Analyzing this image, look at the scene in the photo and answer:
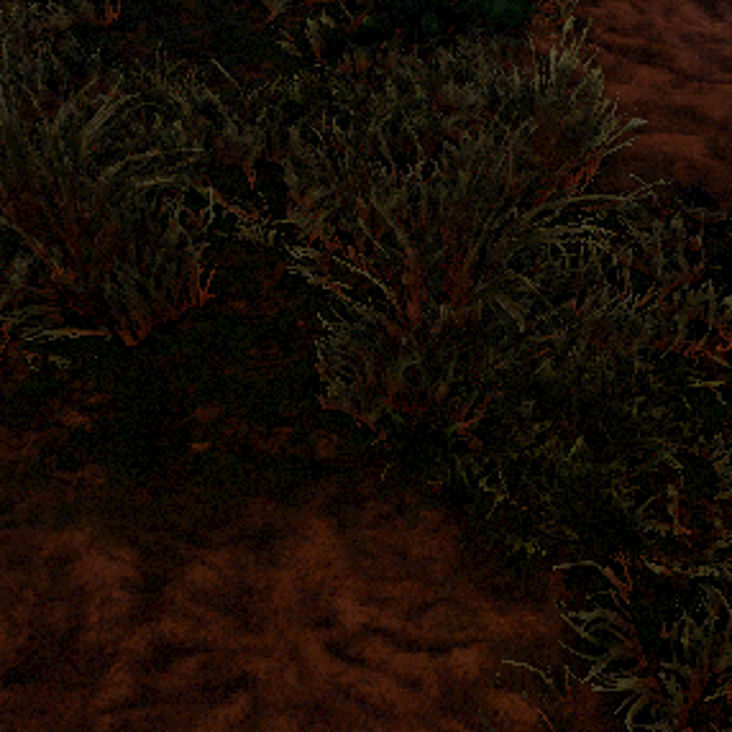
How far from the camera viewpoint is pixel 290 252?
236 cm

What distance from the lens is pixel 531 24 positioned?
3395mm

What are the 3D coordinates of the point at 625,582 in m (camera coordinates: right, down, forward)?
(0.56, 0.46, 1.68)

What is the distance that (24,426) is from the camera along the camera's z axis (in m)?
2.06

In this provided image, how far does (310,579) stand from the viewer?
5.72 feet

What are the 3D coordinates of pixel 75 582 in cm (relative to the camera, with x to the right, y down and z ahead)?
(-58, 44, 178)

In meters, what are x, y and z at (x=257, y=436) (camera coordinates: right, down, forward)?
(-0.24, 0.17, 2.01)

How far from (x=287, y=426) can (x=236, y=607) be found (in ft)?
1.53

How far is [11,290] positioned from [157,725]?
49.3 inches

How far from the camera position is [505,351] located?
6.85 feet

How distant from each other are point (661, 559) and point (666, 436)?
0.28 m

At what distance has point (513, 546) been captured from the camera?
5.79 feet

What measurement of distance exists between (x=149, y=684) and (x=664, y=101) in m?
2.66

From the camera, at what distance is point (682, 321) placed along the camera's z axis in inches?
82.9

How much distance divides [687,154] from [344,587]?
1.99 meters

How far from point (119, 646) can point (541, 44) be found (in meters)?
2.74

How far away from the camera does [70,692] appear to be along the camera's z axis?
64.5 inches

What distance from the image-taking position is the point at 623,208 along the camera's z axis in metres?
2.40
